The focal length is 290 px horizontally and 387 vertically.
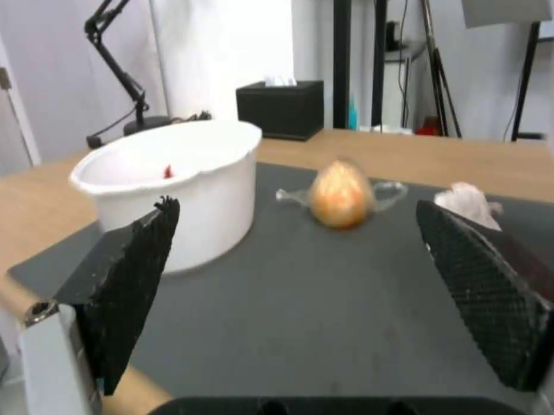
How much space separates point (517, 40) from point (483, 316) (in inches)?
114.71

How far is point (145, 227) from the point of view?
100 millimetres

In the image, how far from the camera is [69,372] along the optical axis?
61mm

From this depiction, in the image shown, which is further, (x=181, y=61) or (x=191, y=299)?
(x=181, y=61)

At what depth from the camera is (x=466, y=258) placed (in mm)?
95

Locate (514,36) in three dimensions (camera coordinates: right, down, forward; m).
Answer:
(1.807, -0.976, 2.184)

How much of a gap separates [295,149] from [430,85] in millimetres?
2447

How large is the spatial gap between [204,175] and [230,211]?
2.16 inches

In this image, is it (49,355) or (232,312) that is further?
(232,312)

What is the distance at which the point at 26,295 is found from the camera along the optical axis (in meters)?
0.354

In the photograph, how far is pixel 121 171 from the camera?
42.6 centimetres

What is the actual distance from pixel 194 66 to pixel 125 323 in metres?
0.997

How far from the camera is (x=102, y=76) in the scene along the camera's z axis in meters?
1.168

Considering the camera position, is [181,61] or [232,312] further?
[181,61]

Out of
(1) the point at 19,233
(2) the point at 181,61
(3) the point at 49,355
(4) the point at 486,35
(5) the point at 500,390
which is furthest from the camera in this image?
(4) the point at 486,35

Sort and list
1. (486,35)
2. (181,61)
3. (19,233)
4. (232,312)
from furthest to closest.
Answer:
(486,35) → (181,61) → (19,233) → (232,312)

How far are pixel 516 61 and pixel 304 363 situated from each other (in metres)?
2.860

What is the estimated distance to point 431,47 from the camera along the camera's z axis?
2.327m

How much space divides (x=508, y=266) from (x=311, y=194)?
32.7cm

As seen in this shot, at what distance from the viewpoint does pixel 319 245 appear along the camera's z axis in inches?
14.76

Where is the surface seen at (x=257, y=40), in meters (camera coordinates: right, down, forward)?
(-0.056, -0.363, 0.831)

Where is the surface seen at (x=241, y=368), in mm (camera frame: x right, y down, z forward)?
(-31, 104, 249)

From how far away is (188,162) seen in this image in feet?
1.612
